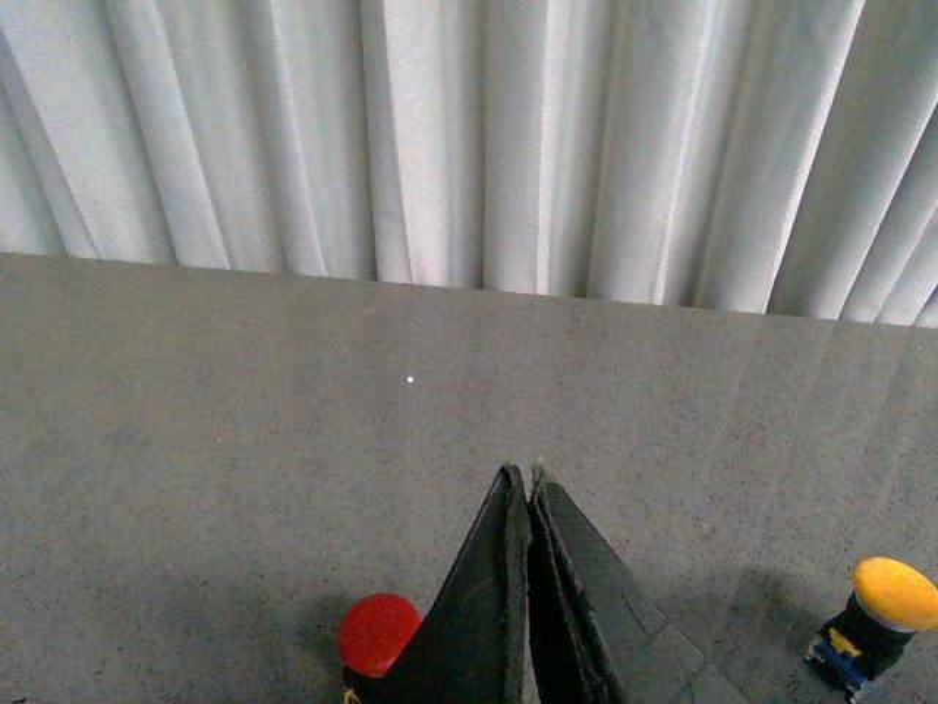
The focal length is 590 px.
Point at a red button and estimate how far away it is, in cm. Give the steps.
Location: (378, 632)
Opposite edges: (348, 669), (398, 595)
Apparent size = √((398 - 348)² + (669 - 595)²) = 89 px
Physical size ≈ 3.4 cm
Depth = focal length · physical size / apparent size = 590 · 3.4 / 89 = 22.5 cm
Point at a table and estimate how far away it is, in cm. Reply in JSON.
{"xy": [222, 412], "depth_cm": 50.4}
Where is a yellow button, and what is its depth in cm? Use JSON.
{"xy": [894, 590], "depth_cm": 27.7}
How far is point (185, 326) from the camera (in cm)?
63.9
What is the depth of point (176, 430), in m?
0.481
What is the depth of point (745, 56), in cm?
55.3
